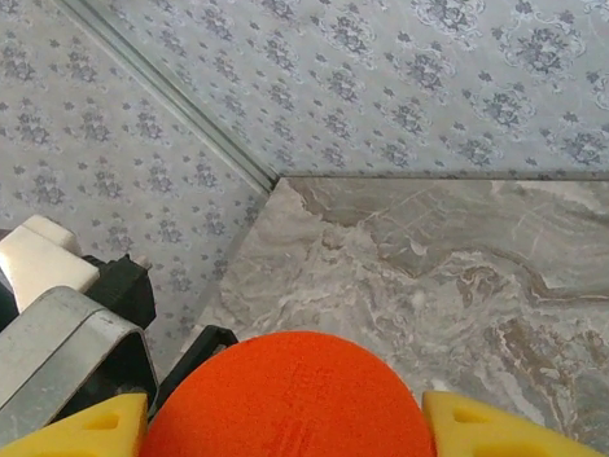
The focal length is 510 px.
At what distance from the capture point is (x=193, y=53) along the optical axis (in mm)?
704

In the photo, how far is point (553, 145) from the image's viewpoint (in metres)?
0.530

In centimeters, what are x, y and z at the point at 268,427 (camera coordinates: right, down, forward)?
(-0.6, 3.2, 8.0)

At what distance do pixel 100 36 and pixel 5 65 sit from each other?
0.139 m

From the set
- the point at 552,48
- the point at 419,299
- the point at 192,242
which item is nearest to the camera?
the point at 552,48

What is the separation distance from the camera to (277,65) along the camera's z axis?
0.636 m

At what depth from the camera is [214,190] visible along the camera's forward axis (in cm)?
88.6

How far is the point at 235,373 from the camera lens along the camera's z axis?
87mm

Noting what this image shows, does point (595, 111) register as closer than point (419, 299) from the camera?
Yes

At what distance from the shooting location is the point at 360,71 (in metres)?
0.571

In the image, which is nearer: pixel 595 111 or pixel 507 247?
pixel 595 111

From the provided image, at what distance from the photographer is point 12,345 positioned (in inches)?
3.83

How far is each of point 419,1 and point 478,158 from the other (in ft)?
0.720

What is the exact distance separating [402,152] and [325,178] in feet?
0.570

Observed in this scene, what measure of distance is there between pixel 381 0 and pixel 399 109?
150mm

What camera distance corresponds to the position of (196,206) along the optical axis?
865 mm

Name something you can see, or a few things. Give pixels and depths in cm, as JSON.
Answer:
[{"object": "round orange cap", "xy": [287, 439], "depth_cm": 7.9}]

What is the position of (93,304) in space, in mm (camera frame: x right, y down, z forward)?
(-46, 17, 108)
